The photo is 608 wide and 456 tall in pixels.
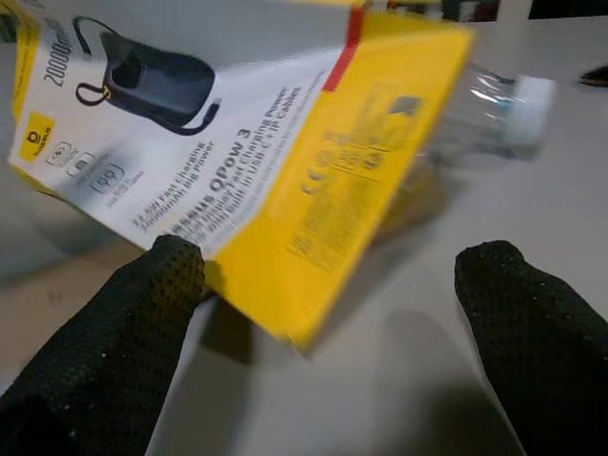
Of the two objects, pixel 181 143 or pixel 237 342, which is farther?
pixel 181 143

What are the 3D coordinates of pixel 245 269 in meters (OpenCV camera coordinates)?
(-0.016, 0.013, 0.110)

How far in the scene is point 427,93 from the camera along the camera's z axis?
105 mm

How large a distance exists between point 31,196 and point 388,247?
0.520ft

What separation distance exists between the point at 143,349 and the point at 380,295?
0.206 ft

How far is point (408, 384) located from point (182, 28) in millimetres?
136

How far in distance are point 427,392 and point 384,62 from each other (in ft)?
0.303

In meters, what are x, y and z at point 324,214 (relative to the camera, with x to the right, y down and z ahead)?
(0.006, -0.002, 0.107)

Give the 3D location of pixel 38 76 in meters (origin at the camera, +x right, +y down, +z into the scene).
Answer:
(-0.119, -0.066, 0.172)

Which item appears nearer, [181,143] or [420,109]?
[420,109]

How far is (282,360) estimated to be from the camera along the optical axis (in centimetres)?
9.4

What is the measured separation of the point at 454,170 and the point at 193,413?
0.137 metres

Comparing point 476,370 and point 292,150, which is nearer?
point 476,370

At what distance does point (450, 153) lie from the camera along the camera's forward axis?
0.176 meters

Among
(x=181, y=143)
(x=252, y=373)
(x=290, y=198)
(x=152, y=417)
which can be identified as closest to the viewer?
(x=152, y=417)

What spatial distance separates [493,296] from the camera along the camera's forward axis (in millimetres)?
81

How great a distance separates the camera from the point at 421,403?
0.083 meters

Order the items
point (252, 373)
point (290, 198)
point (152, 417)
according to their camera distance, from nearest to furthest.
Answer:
1. point (152, 417)
2. point (252, 373)
3. point (290, 198)

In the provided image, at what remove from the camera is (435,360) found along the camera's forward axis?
0.090 m

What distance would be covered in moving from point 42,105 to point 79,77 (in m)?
0.025

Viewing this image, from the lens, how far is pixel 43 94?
0.173 metres

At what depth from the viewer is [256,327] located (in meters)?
0.102

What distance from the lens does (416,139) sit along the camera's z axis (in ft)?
0.332
